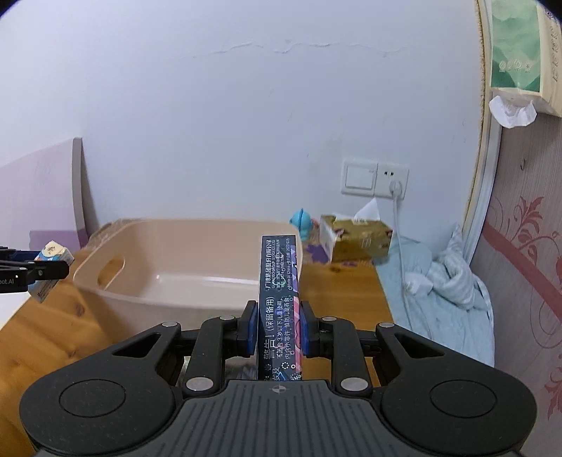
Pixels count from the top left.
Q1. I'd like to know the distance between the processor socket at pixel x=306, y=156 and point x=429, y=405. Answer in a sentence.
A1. I don't see the processor socket anywhere in the frame.

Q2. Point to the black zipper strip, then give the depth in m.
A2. This image doesn't seem to have a black zipper strip in it.

Q3. At which pixel can you see the gold tissue box, and how far away, in m?
A3. x=358, y=238, 0.499 metres

Q4. Is a wall socket visible?
A4. Yes

Q5. What's the distance from my viewpoint to point x=128, y=134? Tell me briefly.
A5. The range from the camera to point x=128, y=134 is 0.602 metres.

Q6. How much farther from the camera is point x=152, y=75 than point x=397, y=341? Answer in a sentence.
A6. With point x=397, y=341 set to zero depth, point x=152, y=75 sits at 0.441 metres.

